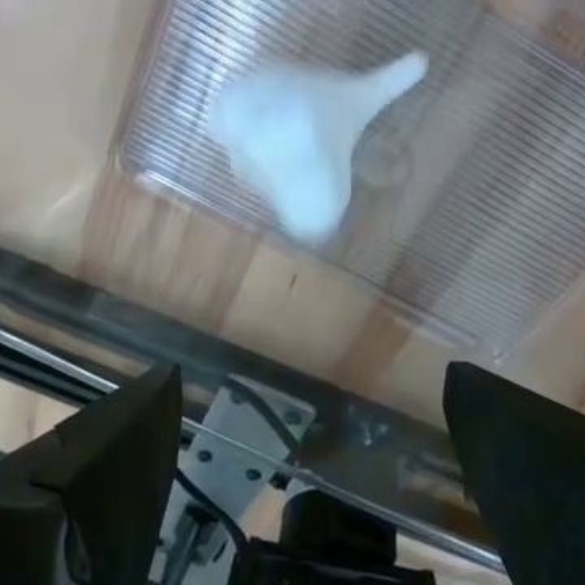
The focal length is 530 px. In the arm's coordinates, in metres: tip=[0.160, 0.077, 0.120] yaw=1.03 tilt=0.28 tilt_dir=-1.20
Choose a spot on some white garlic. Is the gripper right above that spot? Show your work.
White garlic: at (301, 127)
Where the gripper would land: (345, 175)
Offset right in the image: about -0.019 m
Offset up in the image: about 0.019 m
Image right, in the arm's axes = (cos(yaw), sin(yaw)) = (cos(1.03), sin(1.03)) = (0.515, 0.857)
Image up, in the arm's axes = (-sin(yaw), cos(yaw)) = (-0.857, 0.515)
Move = offset right * image right + offset up * image up = -0.019 * (0.515, 0.857) + 0.019 * (-0.857, 0.515) = (-0.026, -0.006) m
Goal = tip + move = (0.160, 0.077) + (-0.026, -0.006) = (0.134, 0.071) m
Length of the move = sqrt((-0.026)^2 + (-0.006)^2) = 0.027 m
Lined up (within 0.02 m)? 0.027 >= 0.02, so no
